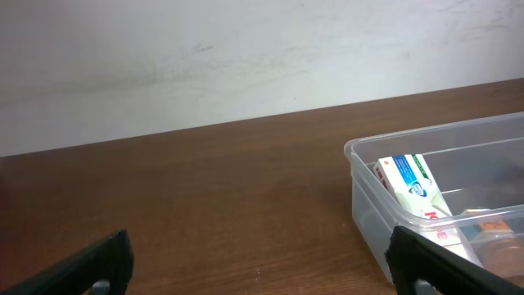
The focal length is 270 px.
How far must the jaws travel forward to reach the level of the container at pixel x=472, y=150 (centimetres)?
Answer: 21
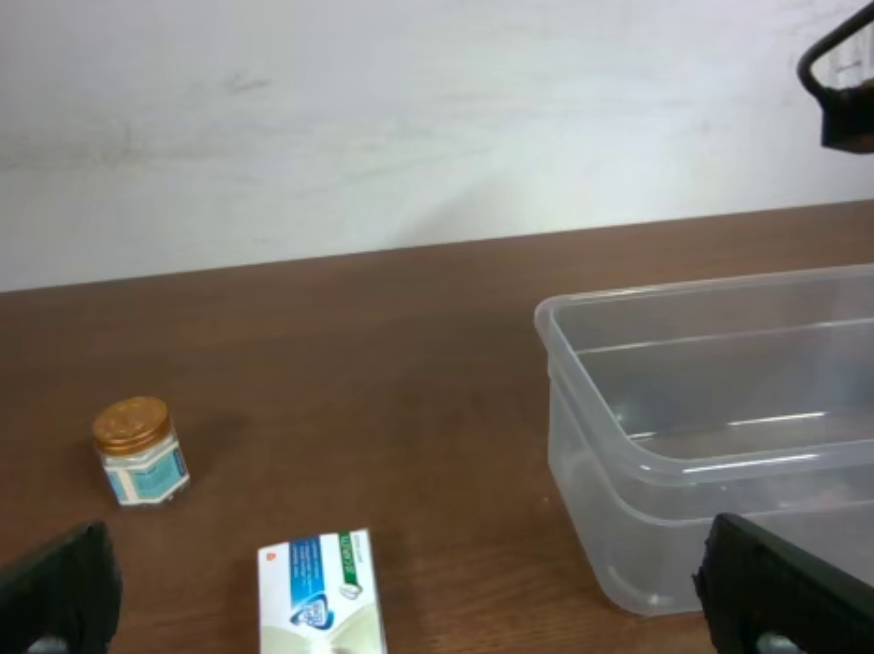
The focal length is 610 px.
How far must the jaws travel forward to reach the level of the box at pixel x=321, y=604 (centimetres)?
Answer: 10
